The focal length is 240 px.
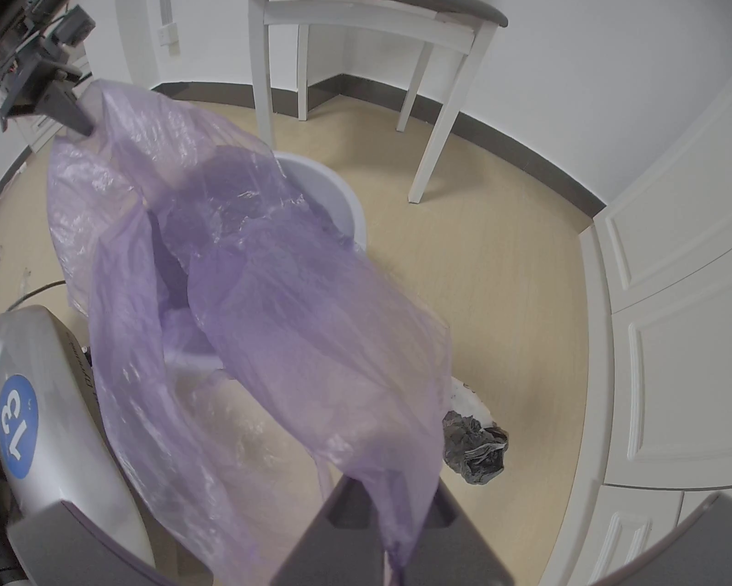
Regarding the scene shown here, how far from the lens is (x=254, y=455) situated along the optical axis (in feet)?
0.82

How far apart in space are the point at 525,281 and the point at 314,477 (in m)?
0.60

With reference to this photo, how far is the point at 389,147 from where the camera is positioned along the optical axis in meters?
0.67

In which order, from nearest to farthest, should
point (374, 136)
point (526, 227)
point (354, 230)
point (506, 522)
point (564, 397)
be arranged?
point (354, 230) < point (506, 522) < point (564, 397) < point (526, 227) < point (374, 136)

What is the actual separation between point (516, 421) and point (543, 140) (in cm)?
92.7

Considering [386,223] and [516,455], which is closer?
[516,455]

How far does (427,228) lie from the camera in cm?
53.7

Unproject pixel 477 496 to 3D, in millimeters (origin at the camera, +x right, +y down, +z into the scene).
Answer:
(187, 349, 294)

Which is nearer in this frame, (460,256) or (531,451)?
(531,451)

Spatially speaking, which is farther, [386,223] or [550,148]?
[550,148]

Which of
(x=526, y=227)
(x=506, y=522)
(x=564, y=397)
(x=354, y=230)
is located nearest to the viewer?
(x=354, y=230)

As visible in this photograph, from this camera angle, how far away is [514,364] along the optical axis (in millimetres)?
413

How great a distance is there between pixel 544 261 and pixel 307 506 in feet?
2.49

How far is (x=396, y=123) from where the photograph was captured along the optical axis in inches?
29.92

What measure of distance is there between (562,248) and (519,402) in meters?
0.54

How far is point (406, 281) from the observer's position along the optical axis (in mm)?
466

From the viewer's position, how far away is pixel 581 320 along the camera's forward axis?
48.9 cm

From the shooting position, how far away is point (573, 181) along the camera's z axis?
2.244 ft

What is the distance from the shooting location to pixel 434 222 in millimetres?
550

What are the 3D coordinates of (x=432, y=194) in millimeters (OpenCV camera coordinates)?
(173, -264, 597)

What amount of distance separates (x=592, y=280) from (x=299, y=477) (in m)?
0.86

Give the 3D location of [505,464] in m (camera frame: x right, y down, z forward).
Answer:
(0.252, 0.312, 0.322)

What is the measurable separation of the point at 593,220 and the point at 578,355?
2.347ft
